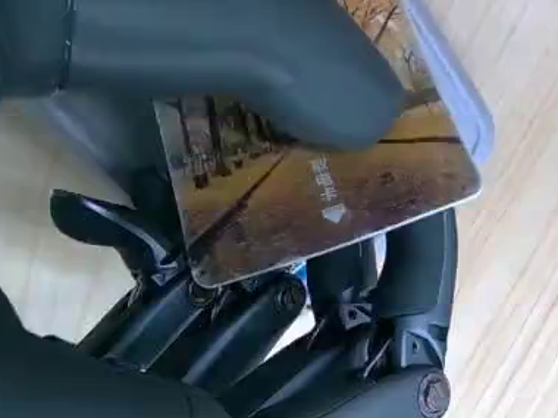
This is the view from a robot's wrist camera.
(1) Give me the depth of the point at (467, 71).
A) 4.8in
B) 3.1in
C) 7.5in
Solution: C)
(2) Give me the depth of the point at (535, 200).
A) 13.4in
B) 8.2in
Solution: B)
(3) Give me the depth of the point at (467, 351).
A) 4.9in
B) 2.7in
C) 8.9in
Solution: C)
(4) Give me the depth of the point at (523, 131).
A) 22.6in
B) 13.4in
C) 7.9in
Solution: C)
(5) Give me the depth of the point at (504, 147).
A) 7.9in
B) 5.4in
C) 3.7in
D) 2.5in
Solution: A)
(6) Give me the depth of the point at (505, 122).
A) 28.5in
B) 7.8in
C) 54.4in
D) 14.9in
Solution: B)
